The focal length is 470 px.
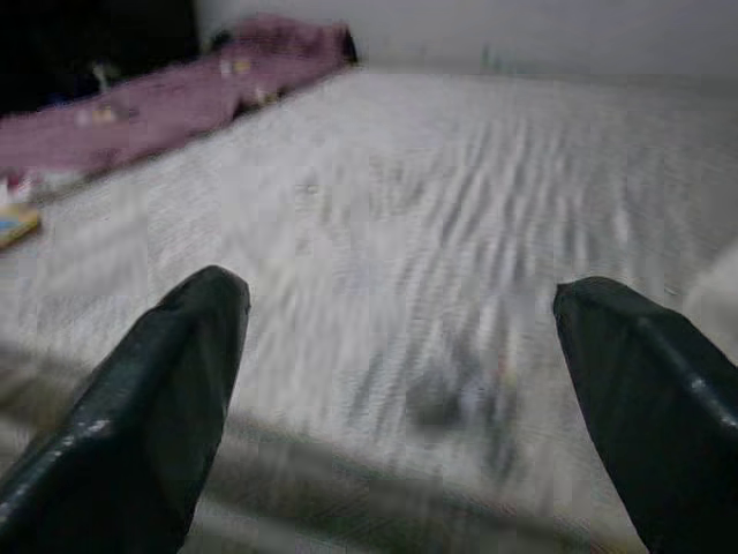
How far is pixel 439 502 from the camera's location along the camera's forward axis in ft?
0.923

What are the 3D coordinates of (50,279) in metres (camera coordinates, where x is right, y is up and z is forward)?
(-0.322, -0.006, 0.475)

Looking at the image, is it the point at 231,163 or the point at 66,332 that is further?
the point at 231,163

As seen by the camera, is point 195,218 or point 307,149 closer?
point 195,218

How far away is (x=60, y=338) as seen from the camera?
40.0 centimetres

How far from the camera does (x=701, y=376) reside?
0.062 metres

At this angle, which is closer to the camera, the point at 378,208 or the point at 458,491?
the point at 458,491

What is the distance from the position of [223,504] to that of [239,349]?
282 millimetres

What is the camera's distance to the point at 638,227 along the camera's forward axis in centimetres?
56.4

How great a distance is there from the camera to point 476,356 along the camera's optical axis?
374 mm

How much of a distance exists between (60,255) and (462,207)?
1.560 ft

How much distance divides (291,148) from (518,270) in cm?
48.6

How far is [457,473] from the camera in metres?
0.290

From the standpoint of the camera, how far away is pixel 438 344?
0.387 m

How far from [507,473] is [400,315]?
165mm

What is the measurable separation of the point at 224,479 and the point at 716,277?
39.5 centimetres

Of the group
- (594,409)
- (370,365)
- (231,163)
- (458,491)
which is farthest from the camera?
(231,163)

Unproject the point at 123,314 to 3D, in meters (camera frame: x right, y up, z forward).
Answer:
(-0.222, -0.036, 0.426)

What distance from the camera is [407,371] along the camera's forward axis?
0.361m

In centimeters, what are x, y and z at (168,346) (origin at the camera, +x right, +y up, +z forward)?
(-2.8, -1.0, 6.5)

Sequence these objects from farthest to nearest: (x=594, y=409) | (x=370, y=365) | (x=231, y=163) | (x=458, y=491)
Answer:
1. (x=231, y=163)
2. (x=370, y=365)
3. (x=458, y=491)
4. (x=594, y=409)

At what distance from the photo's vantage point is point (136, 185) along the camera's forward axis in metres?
0.688

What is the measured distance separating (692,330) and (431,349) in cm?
31.5
